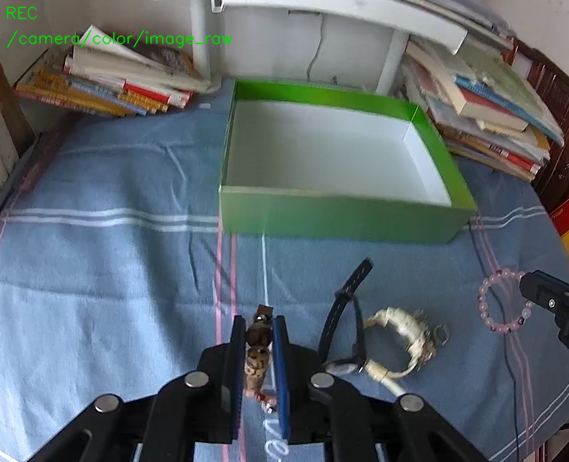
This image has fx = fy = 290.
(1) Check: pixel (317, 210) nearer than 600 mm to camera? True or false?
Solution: True
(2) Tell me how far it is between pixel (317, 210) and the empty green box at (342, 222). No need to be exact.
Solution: Roughly 34 mm
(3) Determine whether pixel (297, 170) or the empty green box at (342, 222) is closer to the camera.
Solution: The empty green box at (342, 222)
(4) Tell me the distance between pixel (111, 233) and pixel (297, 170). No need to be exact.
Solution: Roughly 237 mm
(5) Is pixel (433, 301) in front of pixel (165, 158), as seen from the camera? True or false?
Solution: True
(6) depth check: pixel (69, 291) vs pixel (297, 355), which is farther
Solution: Pixel (69, 291)
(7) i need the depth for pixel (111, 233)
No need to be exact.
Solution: Roughly 286 mm
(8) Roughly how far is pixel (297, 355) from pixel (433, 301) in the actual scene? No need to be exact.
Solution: Roughly 261 mm
